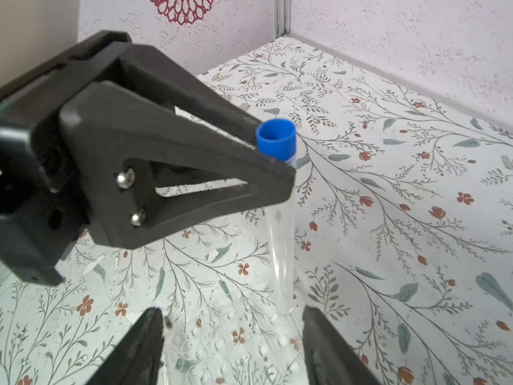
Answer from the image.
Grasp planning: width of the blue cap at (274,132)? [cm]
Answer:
Around 1.5 centimeters
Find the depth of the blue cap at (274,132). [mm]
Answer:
Around 104 millimeters
